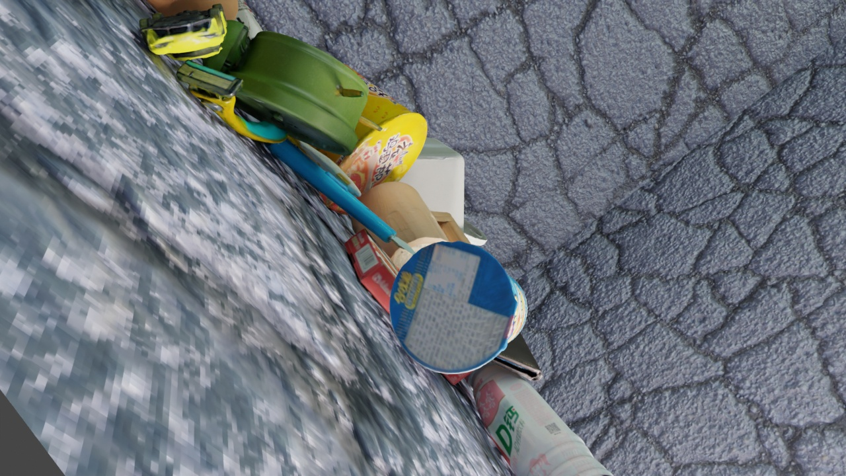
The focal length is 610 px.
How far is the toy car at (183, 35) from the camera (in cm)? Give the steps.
Opposite edges: (143, 38), (227, 25)
Actual size across the view ≈ 5.6 cm
Size in pixels = √((227 - 143)² + (38 - 25)²) = 85 px
Distance from the camera = focal length × actual size / size in pixels = 610 × 5.6 / 85 = 40.2 cm
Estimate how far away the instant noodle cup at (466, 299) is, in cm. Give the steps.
Opposite edges: (390, 307), (527, 307)
Actual size across the view ≈ 11.1 cm
Size in pixels = 527 - 390 = 137 px
Distance from the camera = focal length × actual size / size in pixels = 610 × 11.1 / 137 = 49.4 cm
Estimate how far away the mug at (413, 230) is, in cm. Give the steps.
Opposite edges: (375, 242), (447, 212)
Actual size across the view ≈ 8.3 cm
Size in pixels = √((447 - 375)² + (242 - 212)²) = 78 px
Distance from the camera = focal length × actual size / size in pixels = 610 × 8.3 / 78 = 64.9 cm
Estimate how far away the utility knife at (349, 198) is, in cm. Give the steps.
Opposite edges: (274, 143), (414, 254)
Actual size across the view ≈ 15.9 cm
Size in pixels = √((414 - 274)² + (254 - 143)²) = 179 px
Distance from the camera = focal length × actual size / size in pixels = 610 × 15.9 / 179 = 54.2 cm
